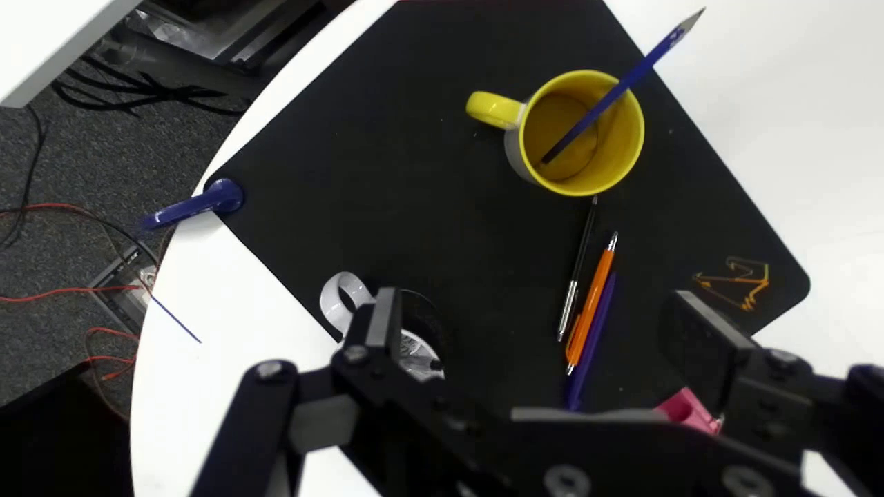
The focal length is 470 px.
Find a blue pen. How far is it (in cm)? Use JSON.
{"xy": [682, 28], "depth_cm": 25.3}
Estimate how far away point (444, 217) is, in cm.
42.4
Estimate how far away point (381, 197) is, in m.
0.42
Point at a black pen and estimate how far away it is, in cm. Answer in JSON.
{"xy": [590, 218], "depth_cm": 41.4}
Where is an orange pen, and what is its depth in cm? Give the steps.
Position in the image: (584, 319)
Opposite edges: (566, 371), (615, 231)
Span in pixels = √((615 − 566)² + (371 − 231)²) = 148 px
Actual span ≈ 13.7 cm
Depth = focal length × actual span / span in pixels = 470 × 13.7 / 148 = 43.5 cm
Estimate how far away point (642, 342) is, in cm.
43.7
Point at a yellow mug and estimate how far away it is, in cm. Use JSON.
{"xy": [599, 156], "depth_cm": 37.9}
